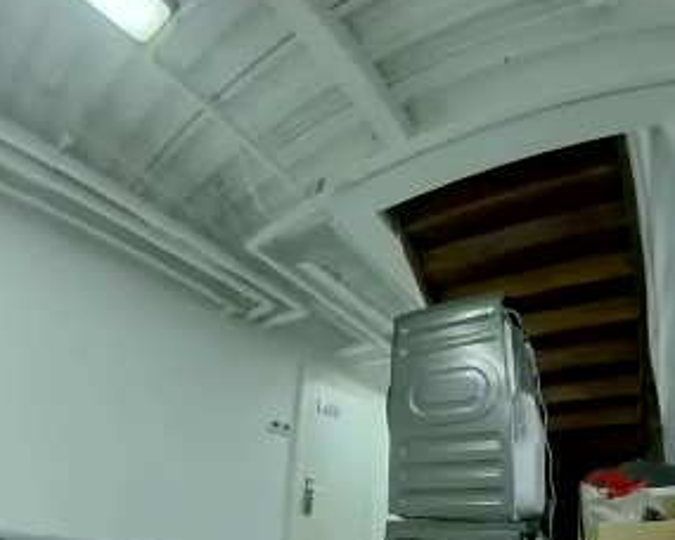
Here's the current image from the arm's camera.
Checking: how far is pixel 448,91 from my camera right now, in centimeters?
167.1 centimeters
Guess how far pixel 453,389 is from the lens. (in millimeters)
1169 millimeters
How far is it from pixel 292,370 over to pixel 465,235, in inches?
67.3 inches
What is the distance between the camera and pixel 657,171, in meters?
1.435 meters
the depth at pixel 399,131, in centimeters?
164.4 centimeters
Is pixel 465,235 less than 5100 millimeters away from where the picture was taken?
yes
